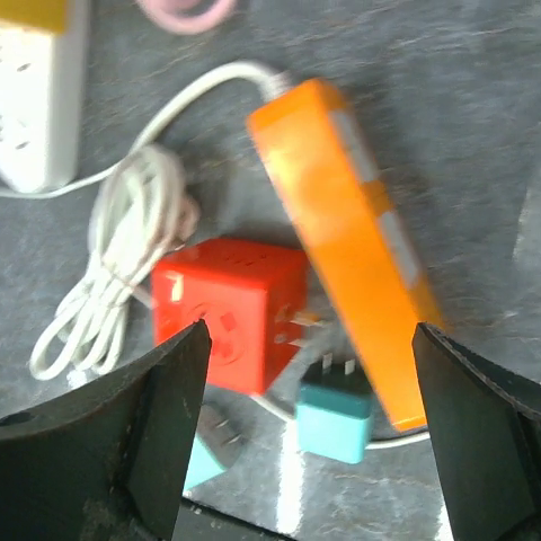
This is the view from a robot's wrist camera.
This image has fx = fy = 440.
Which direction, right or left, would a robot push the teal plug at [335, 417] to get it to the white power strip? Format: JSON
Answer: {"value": "left"}
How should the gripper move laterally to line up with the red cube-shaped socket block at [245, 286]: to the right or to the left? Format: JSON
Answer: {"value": "left"}
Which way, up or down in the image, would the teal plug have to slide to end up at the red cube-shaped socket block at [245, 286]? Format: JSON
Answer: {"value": "up"}
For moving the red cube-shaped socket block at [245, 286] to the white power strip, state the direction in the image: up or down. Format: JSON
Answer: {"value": "up"}
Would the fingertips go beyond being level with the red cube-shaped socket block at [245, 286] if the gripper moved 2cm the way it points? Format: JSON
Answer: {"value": false}
